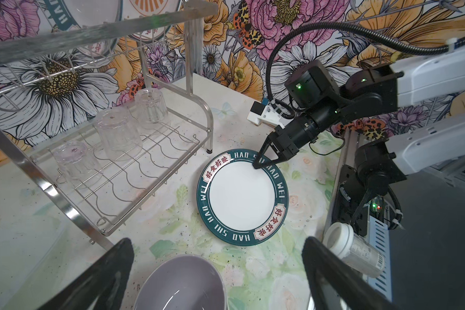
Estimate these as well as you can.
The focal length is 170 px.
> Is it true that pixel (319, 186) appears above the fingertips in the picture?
yes
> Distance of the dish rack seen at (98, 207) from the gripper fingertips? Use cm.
39.4 cm
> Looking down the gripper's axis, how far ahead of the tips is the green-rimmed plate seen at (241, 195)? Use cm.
26.0 cm
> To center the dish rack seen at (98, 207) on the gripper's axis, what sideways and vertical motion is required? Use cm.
25.9 cm left and 19.0 cm down
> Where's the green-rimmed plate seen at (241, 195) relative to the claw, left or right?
right
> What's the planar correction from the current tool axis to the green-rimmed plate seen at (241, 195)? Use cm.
5.7 cm right and 18.8 cm down
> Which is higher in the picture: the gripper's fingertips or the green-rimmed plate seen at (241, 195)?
the green-rimmed plate seen at (241, 195)
